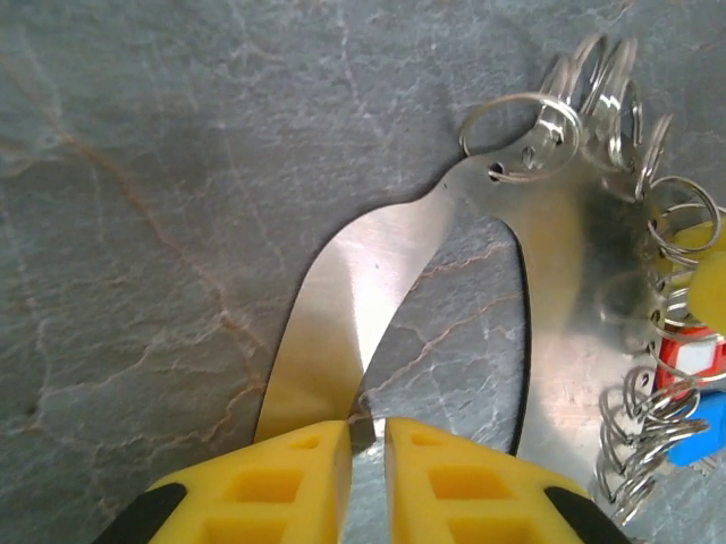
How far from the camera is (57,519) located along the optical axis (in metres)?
0.071

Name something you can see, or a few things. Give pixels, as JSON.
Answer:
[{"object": "keyring", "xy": [573, 295]}]

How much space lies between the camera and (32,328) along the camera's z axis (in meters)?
0.065

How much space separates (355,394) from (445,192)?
4.7cm

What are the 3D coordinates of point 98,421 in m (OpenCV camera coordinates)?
(-0.042, 0.024, 0.072)

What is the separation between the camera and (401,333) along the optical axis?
0.096 meters

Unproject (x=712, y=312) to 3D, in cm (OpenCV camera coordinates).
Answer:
(8.3, 0.9, 10.3)

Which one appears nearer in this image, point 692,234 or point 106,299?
point 106,299

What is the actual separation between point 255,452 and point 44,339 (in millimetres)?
37

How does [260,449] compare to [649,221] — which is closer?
[260,449]

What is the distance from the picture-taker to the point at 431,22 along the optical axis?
86mm

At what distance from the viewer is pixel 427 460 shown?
7.1 centimetres

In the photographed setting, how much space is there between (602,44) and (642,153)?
3.3cm

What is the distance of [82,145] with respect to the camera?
0.211ft

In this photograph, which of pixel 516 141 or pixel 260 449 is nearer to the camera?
pixel 260 449

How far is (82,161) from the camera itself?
0.065 metres

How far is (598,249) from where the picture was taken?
120 mm
